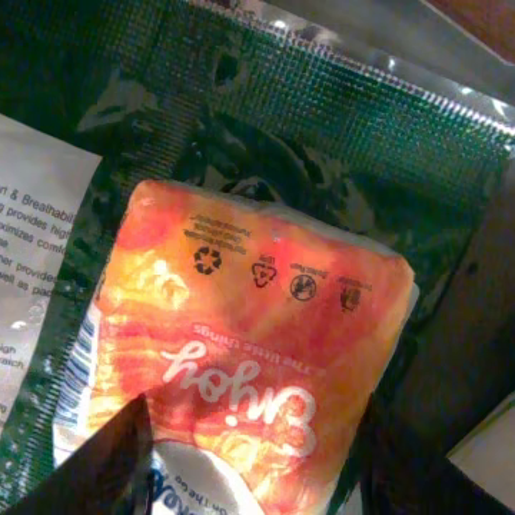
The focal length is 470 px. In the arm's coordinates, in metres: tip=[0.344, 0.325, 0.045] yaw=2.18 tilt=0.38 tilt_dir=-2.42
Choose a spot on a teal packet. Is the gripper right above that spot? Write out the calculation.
Teal packet: pixel (67, 99)
Going straight down, the gripper lands at: (254, 422)
Offset right in the image ~ -0.043 m
Offset up in the image ~ 0.069 m
Image right, in the arm's axes = (cos(yaw), sin(yaw)) = (cos(2.18), sin(2.18)) = (-0.572, 0.820)
Image up, in the arm's axes = (-sin(yaw), cos(yaw)) = (-0.820, -0.572)
Move = offset right * image right + offset up * image up = -0.043 * (-0.572, 0.820) + 0.069 * (-0.820, -0.572) = (-0.032, -0.075) m
Target = tip + move = (0.344, 0.325) + (-0.032, -0.075) = (0.312, 0.250) m
Distance to move = sqrt((-0.032)**2 + (-0.075)**2) = 0.082 m
Lined up (within 0.02 m)? 0.082 >= 0.02, so no
